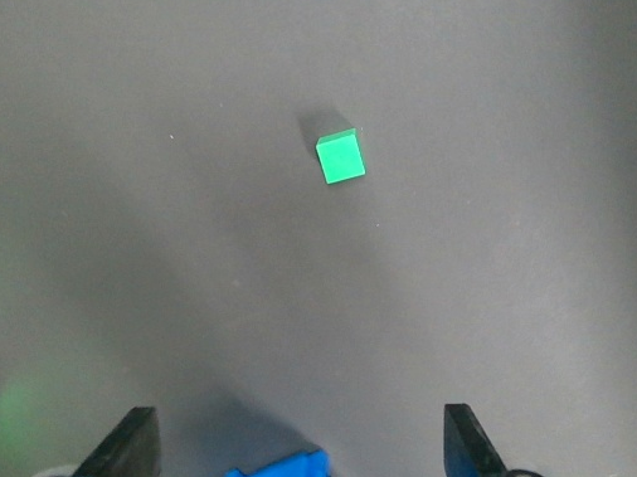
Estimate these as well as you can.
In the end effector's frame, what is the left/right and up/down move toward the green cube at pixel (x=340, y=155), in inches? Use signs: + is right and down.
[0.6, -4.9]
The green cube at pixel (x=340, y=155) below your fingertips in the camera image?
no
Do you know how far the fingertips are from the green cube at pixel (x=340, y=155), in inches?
11.7
